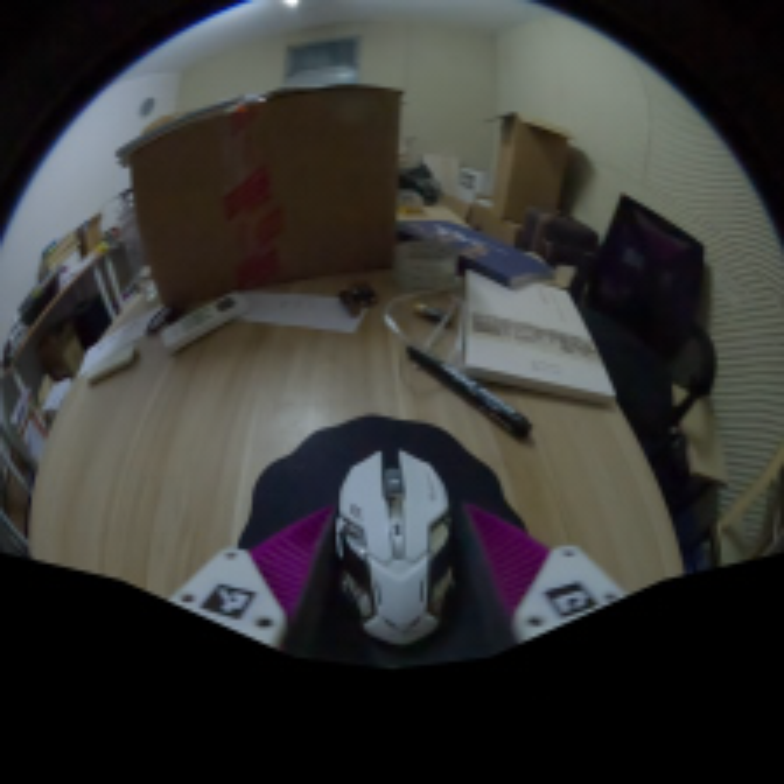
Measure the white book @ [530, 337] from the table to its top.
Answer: 1.9 cm
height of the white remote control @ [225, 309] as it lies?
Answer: 1.9 cm
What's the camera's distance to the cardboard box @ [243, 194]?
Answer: 32.0 cm
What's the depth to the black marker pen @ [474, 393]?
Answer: 26.8 cm
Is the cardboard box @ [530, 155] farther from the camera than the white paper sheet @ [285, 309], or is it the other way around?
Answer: The cardboard box
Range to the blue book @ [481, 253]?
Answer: 47.5 cm
